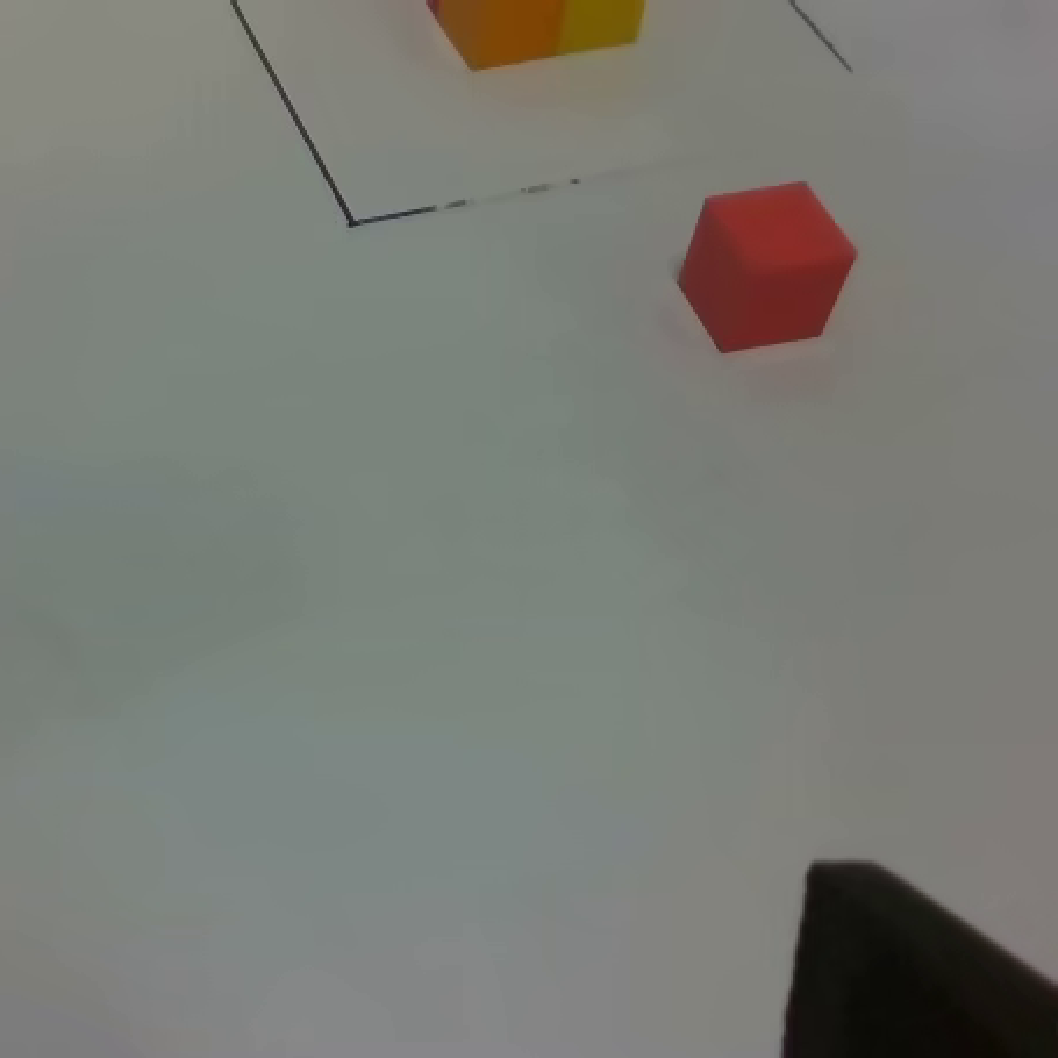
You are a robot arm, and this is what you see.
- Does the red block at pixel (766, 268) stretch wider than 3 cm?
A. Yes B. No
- A. Yes
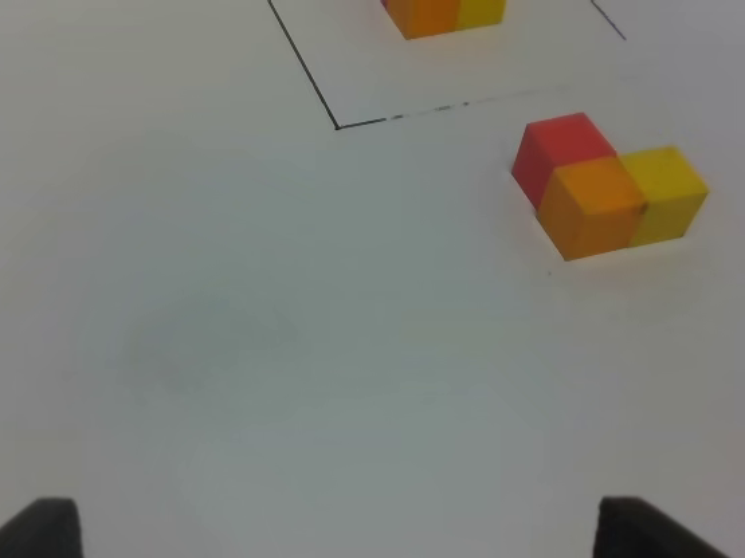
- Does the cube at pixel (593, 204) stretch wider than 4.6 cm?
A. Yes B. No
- A. Yes
